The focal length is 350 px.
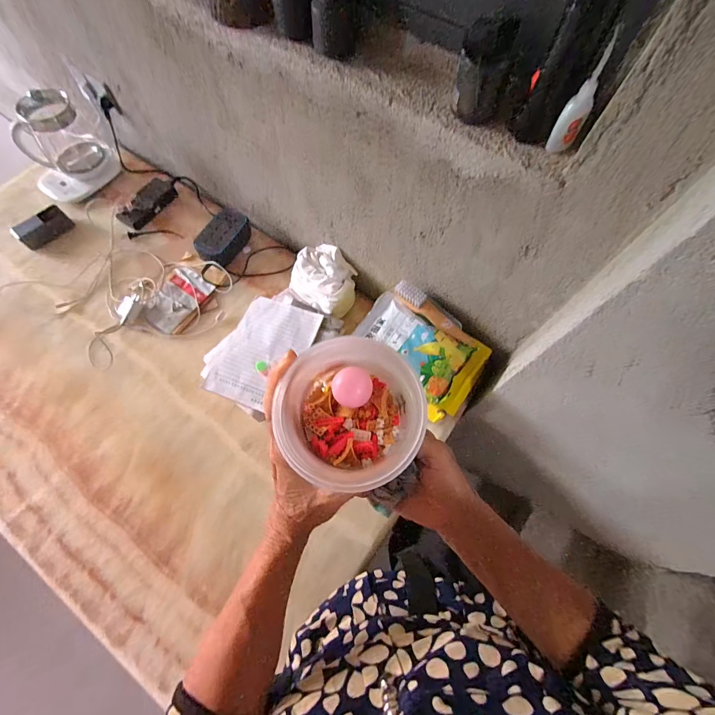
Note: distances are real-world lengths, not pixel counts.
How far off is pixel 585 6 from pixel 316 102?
1.234 feet

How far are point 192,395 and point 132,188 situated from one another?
0.700 meters

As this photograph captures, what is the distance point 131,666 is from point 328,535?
1.307 ft

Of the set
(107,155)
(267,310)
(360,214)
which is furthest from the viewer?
(107,155)

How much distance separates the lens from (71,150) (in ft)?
3.332

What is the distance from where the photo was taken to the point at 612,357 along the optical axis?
1.495 ft

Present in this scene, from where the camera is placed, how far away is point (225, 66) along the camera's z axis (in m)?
0.646

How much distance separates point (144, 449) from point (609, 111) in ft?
3.073

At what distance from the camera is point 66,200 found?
1.009 m

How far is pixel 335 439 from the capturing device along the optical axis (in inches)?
10.72

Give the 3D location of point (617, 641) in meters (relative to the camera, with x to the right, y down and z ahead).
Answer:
(0.207, 0.226, 0.282)

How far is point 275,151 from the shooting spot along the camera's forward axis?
74.5 centimetres

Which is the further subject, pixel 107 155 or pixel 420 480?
pixel 107 155

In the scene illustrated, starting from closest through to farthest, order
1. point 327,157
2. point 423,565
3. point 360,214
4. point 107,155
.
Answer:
point 423,565
point 327,157
point 360,214
point 107,155

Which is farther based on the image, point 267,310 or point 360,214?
point 267,310

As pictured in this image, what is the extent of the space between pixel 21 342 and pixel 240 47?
0.822m

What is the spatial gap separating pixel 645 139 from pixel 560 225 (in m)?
0.133

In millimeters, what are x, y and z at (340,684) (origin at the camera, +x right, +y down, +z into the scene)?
(-13, 243, 263)

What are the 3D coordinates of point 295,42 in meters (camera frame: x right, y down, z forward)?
(-0.093, -0.472, 0.532)

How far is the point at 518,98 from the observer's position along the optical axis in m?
0.436

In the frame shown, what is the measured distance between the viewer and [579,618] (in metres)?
0.297

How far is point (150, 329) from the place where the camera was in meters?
0.871
